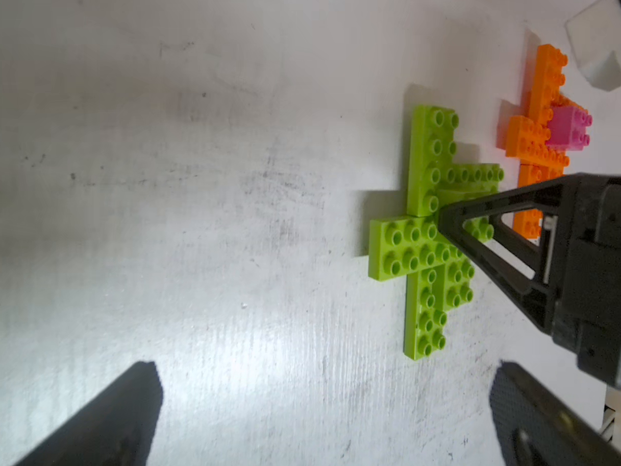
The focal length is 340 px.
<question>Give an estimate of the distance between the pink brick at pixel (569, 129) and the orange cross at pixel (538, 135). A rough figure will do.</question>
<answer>Best guess: 3 cm.</answer>
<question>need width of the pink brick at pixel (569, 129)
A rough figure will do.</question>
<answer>3 cm or so.</answer>
